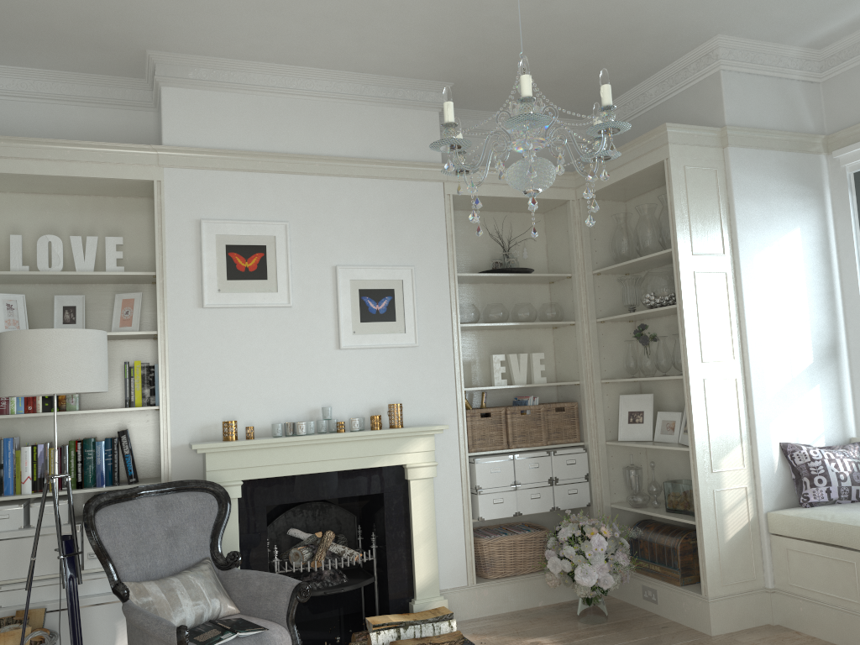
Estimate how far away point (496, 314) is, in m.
4.921
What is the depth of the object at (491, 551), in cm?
481.6
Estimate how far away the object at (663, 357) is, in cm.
465.7
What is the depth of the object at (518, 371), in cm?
498.6
